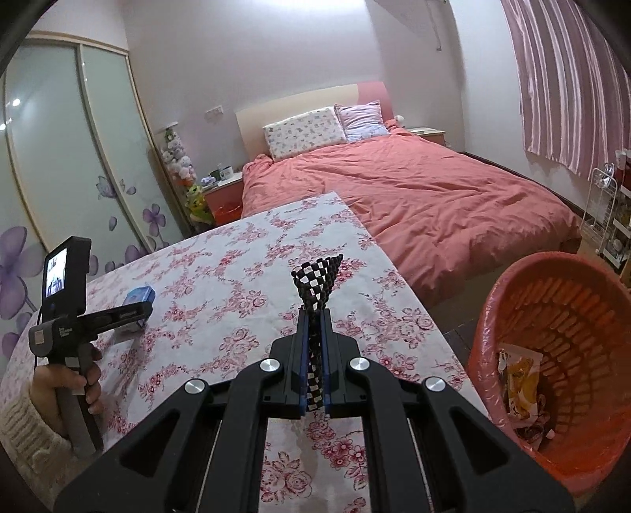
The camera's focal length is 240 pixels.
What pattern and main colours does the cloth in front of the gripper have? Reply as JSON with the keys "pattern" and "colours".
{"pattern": "floral", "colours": ["white", "red"]}

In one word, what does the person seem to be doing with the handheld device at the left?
Gripping

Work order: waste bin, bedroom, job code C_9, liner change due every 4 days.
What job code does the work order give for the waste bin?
C_9

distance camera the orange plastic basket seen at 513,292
20.5 cm

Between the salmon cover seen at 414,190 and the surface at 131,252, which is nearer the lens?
the salmon cover seen at 414,190

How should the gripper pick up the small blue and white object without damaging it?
Gently, by its sides

